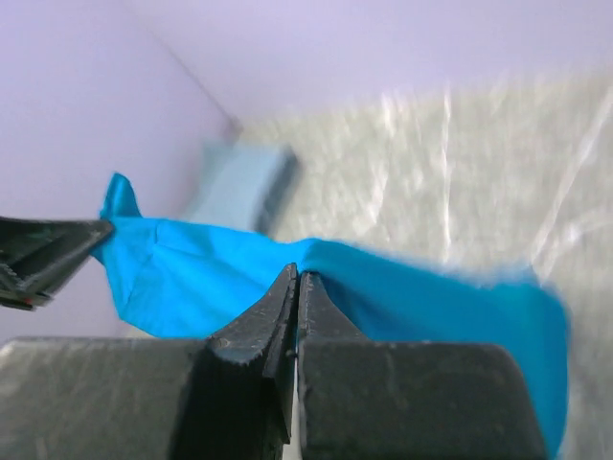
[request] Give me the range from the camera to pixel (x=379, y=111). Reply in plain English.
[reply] Looking through the camera, pixel (x=379, y=111) is about 0.719 m away.
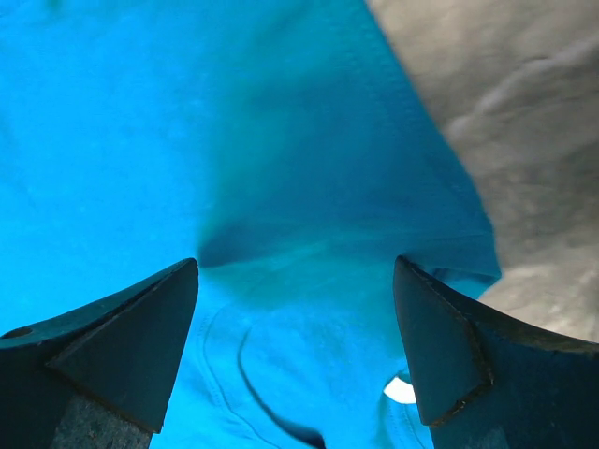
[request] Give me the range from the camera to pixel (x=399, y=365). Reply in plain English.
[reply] Looking through the camera, pixel (x=399, y=365) is about 0.182 m away.
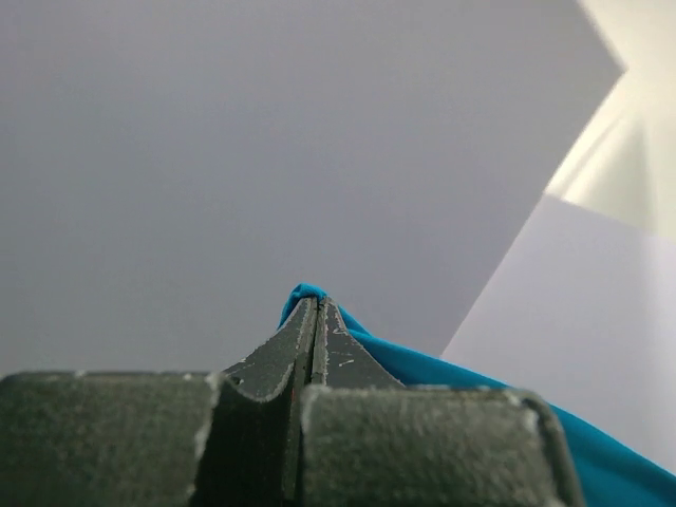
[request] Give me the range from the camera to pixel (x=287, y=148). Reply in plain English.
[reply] Looking through the camera, pixel (x=287, y=148) is about 0.703 m away.
